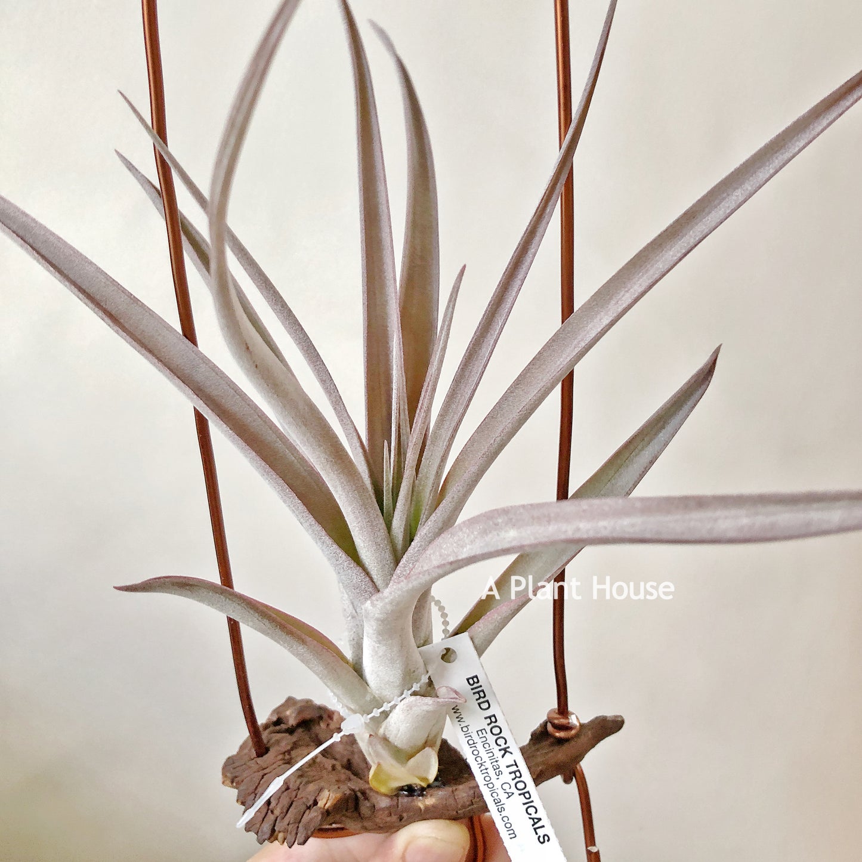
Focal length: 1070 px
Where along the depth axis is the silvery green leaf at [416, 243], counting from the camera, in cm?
33.8 centimeters
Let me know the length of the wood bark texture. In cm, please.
12.3 centimeters
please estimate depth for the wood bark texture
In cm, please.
33.3 centimeters
